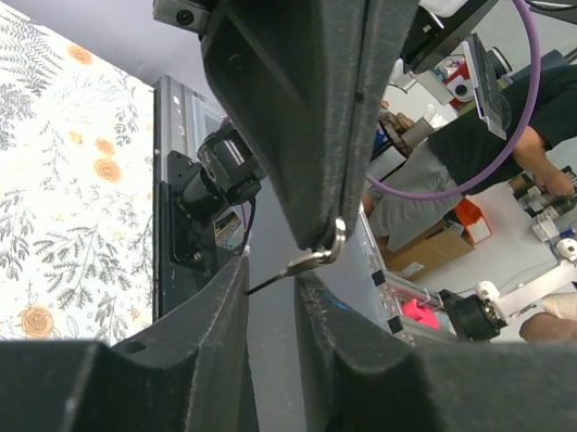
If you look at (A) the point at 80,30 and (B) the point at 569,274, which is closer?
(A) the point at 80,30

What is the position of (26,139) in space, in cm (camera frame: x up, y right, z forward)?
(8.6, -29.3, 46.3)

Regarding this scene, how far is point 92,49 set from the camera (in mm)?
672

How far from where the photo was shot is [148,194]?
0.56 metres

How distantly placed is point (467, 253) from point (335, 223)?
2401mm

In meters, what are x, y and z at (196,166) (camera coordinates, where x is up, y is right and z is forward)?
(0.076, -0.143, 0.655)

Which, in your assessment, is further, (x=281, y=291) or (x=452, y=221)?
(x=452, y=221)

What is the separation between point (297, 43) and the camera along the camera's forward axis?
0.401 ft

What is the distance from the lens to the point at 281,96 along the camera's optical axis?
0.423ft

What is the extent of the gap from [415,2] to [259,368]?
1.582 ft

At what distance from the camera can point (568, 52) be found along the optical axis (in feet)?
8.12

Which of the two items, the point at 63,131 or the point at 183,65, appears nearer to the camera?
the point at 63,131

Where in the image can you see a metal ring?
[326,250]

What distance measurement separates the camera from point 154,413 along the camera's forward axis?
0.05 m

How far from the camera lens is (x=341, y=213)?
11.3 centimetres

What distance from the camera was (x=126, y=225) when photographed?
0.50m

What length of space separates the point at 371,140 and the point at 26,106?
512mm

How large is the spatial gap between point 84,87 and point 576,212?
2.46m
